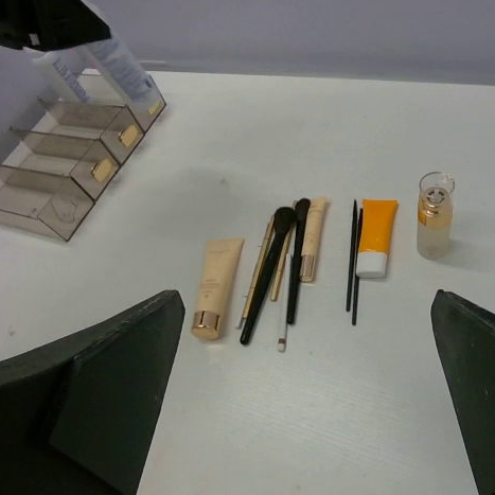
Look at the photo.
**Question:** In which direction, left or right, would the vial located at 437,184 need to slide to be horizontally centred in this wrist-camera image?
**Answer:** Left.

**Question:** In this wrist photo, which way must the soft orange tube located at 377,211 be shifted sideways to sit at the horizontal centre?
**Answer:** Left.

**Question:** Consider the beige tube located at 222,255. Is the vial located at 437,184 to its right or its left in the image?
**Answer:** Right.

